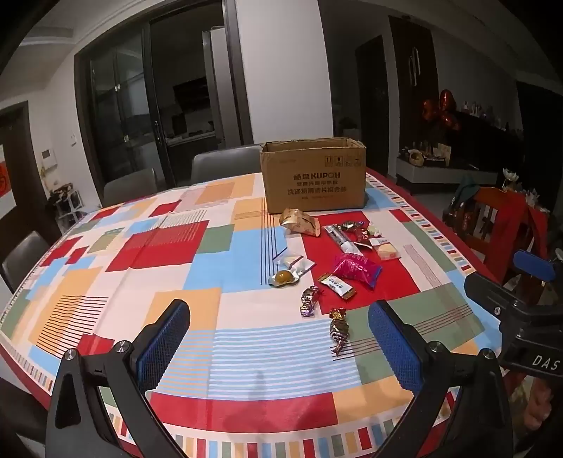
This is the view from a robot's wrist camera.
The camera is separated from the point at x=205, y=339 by 9.9 inches.
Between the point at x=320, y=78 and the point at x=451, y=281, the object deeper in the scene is the point at x=320, y=78.
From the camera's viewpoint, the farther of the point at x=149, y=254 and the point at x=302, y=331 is the point at x=149, y=254.
